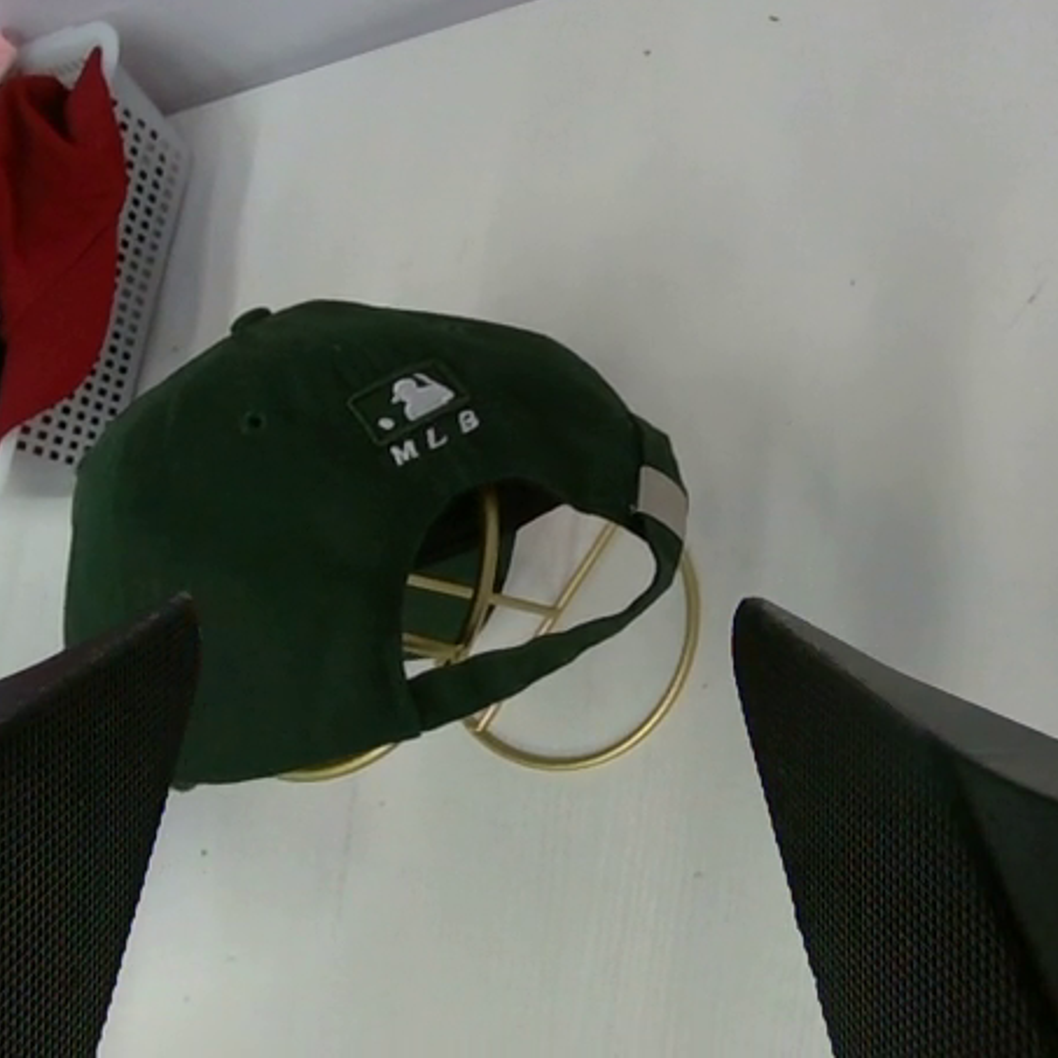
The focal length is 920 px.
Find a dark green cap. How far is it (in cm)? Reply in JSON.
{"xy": [311, 461], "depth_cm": 23.3}
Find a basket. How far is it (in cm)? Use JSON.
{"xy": [61, 433], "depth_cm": 60.8}
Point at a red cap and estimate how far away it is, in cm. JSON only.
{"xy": [47, 159], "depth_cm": 55.6}
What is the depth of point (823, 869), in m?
0.111
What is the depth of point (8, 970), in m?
0.089
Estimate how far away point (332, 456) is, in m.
0.235
